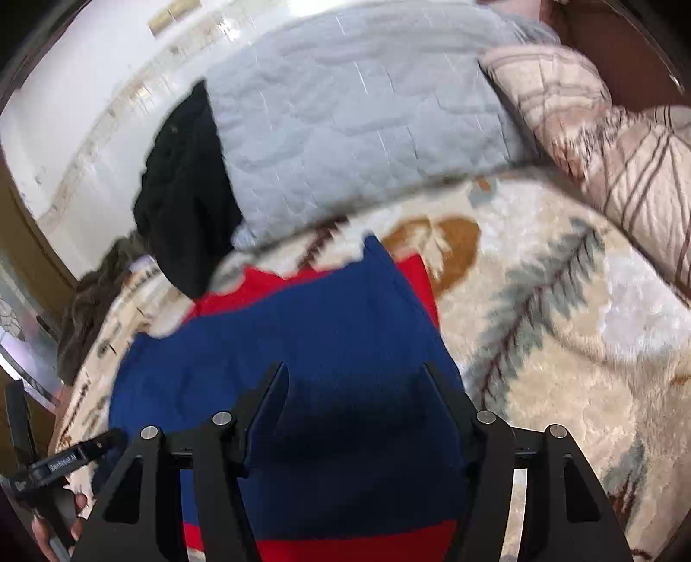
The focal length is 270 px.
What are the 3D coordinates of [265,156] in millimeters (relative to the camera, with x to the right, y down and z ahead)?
(-108, -180, 298)

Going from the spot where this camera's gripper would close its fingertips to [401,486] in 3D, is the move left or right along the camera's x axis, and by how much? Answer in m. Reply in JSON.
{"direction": "right", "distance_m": 0.025}

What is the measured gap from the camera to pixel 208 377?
0.648 ft

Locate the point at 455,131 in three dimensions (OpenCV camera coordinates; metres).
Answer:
(0.132, -0.204, 0.266)

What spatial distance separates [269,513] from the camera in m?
0.11

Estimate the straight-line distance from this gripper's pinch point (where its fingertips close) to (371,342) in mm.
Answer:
40

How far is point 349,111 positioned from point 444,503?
0.38 m

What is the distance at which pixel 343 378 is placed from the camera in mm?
157

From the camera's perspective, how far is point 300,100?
0.28 meters

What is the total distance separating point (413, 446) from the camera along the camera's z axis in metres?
0.12

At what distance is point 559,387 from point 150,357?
39.3 centimetres

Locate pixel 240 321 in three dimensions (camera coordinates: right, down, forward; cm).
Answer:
(-10.3, 2.5, 23.5)

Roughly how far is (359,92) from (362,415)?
0.35 metres

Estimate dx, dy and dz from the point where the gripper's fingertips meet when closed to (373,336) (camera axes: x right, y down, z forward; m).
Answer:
(0.014, -0.010, 0.039)

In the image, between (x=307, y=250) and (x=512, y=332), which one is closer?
(x=512, y=332)

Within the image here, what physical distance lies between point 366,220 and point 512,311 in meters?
0.21

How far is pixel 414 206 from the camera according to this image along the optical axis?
0.30 meters

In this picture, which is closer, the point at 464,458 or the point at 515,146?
the point at 464,458

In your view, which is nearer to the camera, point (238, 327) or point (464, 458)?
point (464, 458)

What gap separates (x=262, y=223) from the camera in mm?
329

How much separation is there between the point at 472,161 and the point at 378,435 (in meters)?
0.33

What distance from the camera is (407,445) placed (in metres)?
0.12

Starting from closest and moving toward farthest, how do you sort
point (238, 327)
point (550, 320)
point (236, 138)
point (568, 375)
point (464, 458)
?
1. point (464, 458)
2. point (568, 375)
3. point (550, 320)
4. point (238, 327)
5. point (236, 138)

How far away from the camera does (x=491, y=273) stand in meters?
0.19

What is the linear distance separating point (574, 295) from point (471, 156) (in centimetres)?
22.7

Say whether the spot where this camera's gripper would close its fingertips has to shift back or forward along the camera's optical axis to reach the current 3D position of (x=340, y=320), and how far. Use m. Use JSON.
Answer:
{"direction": "forward", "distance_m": 0.059}

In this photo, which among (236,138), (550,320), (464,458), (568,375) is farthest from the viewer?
(236,138)
